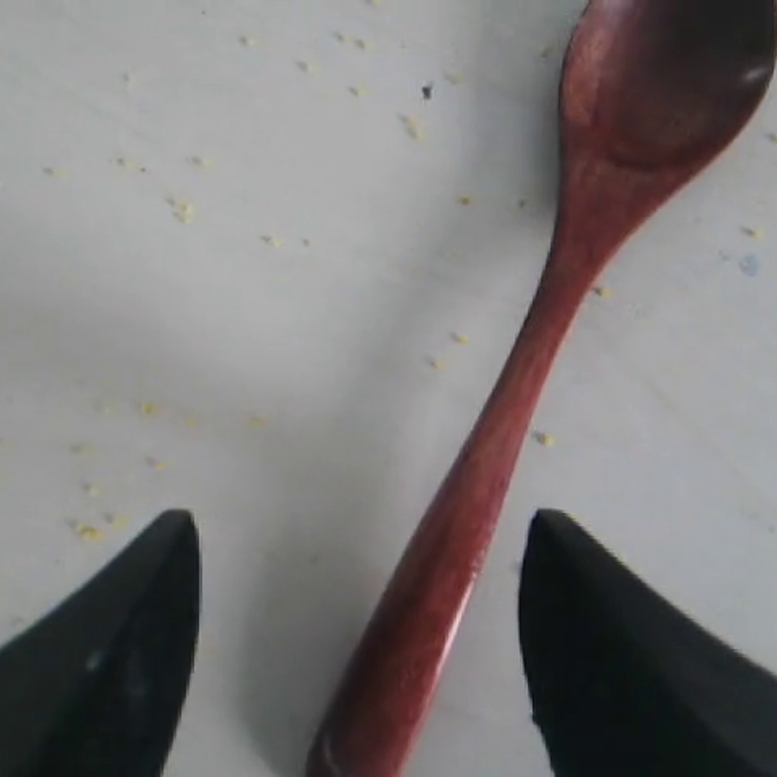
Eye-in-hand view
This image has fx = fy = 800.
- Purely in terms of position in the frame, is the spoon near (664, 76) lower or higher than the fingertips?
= higher
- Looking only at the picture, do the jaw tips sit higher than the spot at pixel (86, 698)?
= yes
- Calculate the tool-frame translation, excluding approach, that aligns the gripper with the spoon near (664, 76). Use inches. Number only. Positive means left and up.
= [-2.5, 2.7]
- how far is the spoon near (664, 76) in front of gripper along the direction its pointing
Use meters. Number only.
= 0.072
